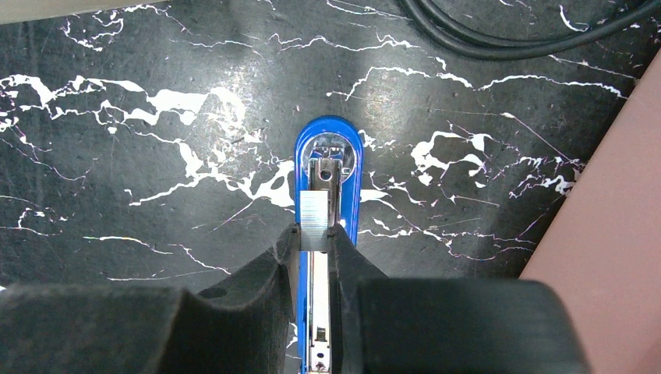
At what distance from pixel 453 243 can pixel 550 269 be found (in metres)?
0.050

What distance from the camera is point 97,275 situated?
0.694 feet

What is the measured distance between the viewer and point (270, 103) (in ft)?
0.581

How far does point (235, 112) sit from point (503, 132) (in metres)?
0.143

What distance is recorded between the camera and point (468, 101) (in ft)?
0.572

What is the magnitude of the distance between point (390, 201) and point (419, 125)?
0.148ft

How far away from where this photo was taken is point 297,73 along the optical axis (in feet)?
0.566

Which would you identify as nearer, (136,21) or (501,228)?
(136,21)

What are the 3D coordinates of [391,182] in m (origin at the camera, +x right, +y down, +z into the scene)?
(0.034, -0.004, 0.189)

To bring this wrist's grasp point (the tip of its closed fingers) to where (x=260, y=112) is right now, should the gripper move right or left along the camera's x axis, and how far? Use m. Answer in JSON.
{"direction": "left", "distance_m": 0.029}

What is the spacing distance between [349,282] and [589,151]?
17.4 cm

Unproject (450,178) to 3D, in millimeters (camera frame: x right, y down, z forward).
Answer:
(66, -7, 187)

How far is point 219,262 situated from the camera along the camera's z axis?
0.207m

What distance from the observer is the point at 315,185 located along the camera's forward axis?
16.7cm

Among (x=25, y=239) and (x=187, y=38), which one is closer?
(x=187, y=38)

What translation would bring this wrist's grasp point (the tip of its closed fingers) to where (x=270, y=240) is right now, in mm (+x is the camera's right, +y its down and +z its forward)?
(-28, 12, 52)

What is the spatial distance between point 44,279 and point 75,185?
7.2cm

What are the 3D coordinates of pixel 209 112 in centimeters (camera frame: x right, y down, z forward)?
(-6.5, -4.1, 18.0)

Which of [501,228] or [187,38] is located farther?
[501,228]

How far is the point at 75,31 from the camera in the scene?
0.554 ft

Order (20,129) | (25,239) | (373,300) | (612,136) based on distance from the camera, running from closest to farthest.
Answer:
1. (373,300)
2. (612,136)
3. (20,129)
4. (25,239)

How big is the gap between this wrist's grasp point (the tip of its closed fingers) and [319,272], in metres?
0.031

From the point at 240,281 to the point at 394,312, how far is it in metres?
0.059

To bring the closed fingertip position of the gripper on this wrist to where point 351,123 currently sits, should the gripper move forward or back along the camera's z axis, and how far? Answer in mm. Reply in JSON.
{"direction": "forward", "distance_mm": 29}

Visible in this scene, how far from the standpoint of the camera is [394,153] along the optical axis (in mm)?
184

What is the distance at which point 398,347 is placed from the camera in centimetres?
3.0

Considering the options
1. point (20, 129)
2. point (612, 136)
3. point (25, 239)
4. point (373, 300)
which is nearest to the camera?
point (373, 300)
